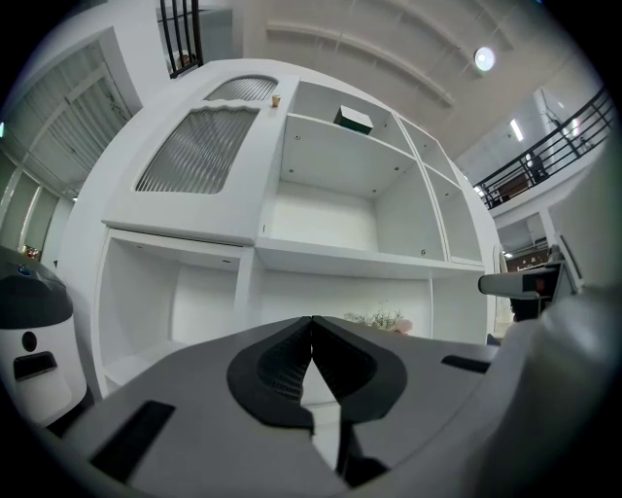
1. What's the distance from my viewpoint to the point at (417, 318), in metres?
0.477 metres
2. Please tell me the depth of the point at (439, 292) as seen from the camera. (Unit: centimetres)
48.6 centimetres
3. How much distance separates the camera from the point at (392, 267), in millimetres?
278 millimetres
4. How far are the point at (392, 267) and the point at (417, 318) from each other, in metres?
0.406 metres
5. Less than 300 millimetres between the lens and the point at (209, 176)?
yes
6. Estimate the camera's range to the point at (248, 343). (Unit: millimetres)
65 millimetres
